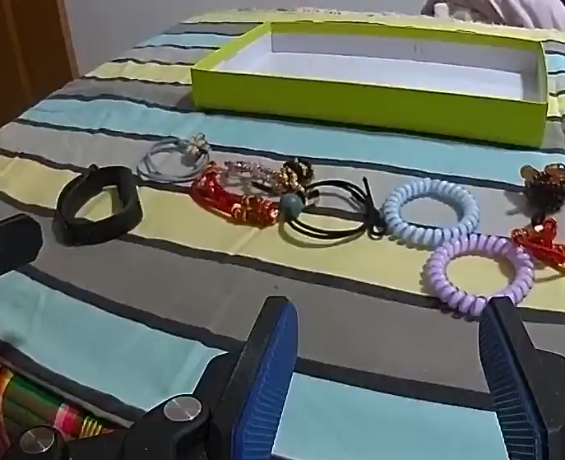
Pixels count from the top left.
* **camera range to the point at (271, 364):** 10.0 centimetres
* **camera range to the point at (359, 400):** 18.3 centimetres
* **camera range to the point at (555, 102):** 35.6 centimetres
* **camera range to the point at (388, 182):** 29.9 centimetres
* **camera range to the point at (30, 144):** 40.1 centimetres
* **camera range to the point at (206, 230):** 28.2 centimetres
